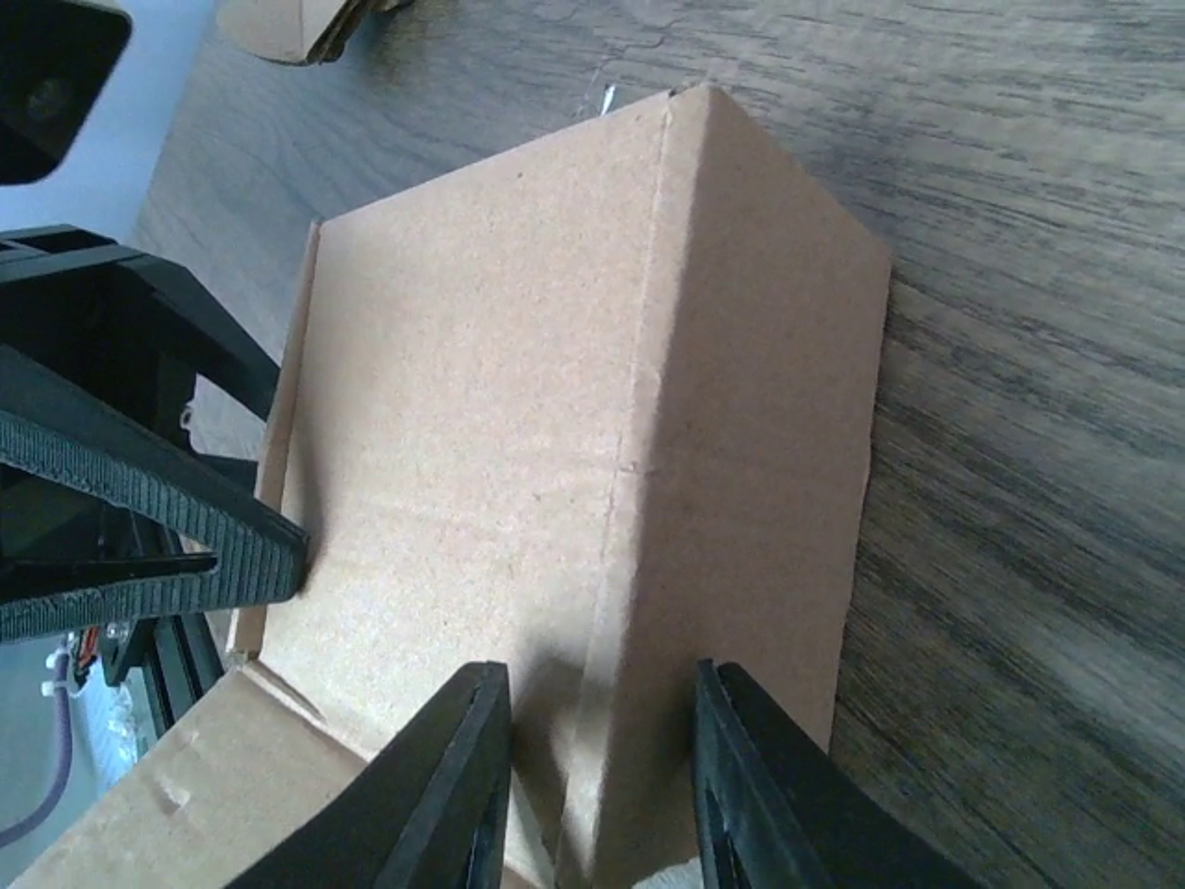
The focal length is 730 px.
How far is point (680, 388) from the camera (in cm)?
8.8
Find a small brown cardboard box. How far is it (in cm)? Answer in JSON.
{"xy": [574, 412], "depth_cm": 9.5}
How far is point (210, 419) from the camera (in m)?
0.37
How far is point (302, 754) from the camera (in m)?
0.13
